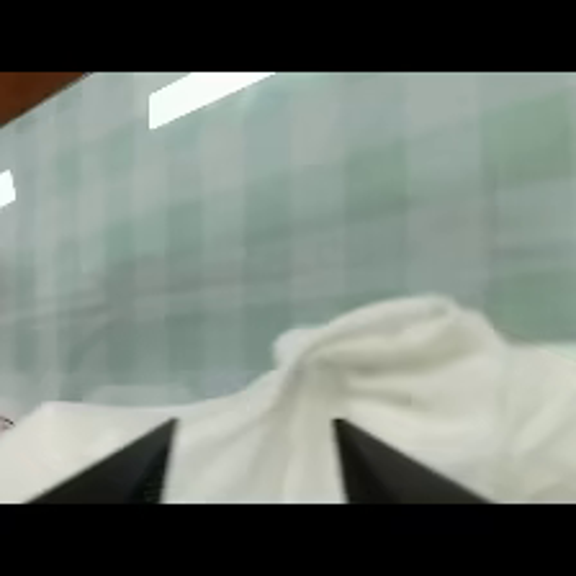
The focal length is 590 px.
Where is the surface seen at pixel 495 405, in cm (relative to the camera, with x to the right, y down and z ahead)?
(11.7, 4.1, 28.3)

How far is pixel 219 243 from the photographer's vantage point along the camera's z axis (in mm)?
407

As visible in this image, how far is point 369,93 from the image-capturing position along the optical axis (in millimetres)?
329

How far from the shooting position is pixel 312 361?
0.35 metres

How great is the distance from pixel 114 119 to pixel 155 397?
0.24 metres

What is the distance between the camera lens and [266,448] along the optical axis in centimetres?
38.3

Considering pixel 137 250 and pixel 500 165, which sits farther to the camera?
pixel 137 250

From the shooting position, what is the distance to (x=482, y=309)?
28.6 centimetres

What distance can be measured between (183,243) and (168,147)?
79 millimetres

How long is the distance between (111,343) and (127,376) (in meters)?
0.04

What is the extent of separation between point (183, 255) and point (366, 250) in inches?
6.15

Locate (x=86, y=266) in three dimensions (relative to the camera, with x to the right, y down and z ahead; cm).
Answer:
(-14.7, -4.8, 52.7)

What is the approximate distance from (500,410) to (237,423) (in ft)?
0.57

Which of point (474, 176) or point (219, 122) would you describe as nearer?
point (474, 176)

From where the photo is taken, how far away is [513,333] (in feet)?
0.91

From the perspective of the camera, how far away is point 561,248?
262 mm

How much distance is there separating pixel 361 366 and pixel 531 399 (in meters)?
0.09

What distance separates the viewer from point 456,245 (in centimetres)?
29.3

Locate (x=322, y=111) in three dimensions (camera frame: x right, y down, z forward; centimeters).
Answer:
(4.3, -12.4, 35.0)

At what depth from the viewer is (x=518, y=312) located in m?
0.27

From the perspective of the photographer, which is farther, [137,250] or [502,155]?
[137,250]
